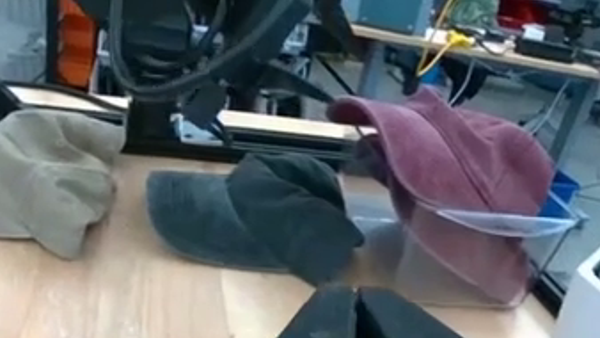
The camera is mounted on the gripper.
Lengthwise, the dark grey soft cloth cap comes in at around 0.19 metres.
